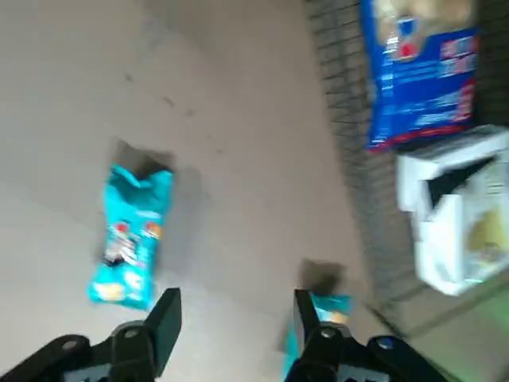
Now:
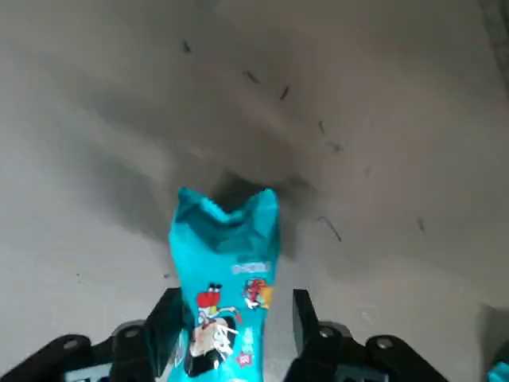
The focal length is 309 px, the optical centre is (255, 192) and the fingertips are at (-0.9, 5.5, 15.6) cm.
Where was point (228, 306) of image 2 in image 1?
[134, 234]
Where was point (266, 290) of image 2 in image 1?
[157, 228]
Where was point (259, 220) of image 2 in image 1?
[159, 189]
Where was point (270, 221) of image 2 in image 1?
[165, 191]
